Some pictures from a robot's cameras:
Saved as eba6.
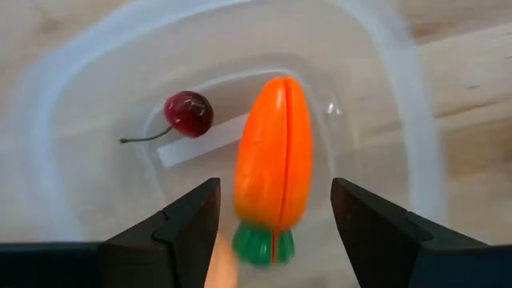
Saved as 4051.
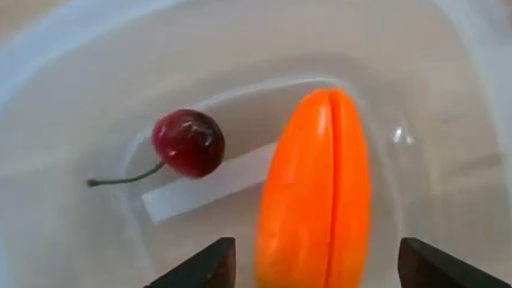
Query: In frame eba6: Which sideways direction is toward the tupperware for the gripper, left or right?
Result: Left.
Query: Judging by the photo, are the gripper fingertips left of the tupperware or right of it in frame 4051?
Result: Right.
